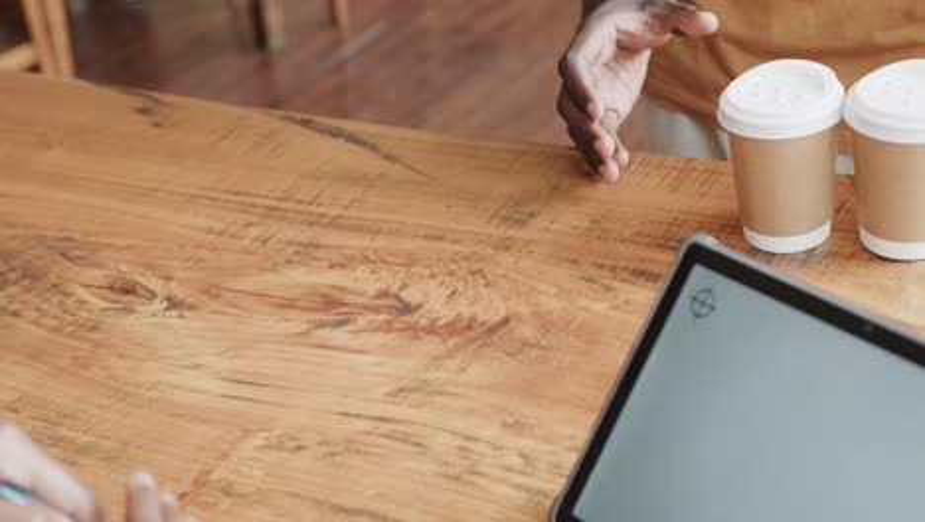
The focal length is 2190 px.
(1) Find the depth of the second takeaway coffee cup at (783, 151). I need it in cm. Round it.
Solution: 149 centimetres.
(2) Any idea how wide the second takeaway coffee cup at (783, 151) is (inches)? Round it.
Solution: 3 inches.
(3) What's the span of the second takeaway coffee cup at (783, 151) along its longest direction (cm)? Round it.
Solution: 13 centimetres.
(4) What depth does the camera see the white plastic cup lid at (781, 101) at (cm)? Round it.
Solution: 149 centimetres.
